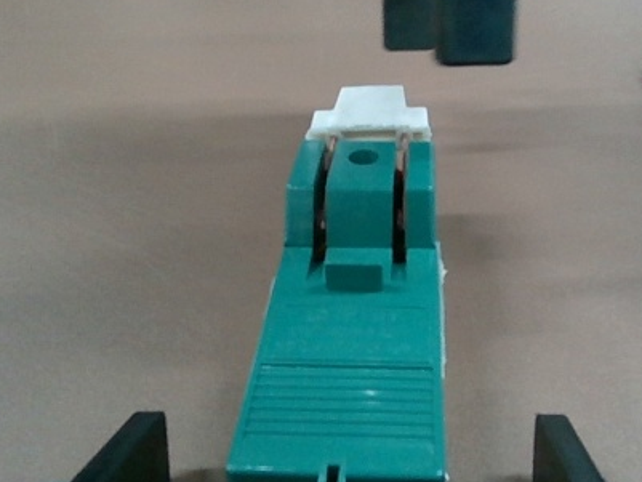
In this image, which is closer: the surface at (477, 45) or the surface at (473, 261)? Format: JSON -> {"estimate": "surface at (477, 45)"}
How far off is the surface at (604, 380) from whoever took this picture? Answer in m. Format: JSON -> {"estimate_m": 0.167}
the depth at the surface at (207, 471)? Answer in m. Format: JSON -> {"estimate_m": 0.158}
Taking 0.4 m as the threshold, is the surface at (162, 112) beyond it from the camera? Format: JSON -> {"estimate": false}
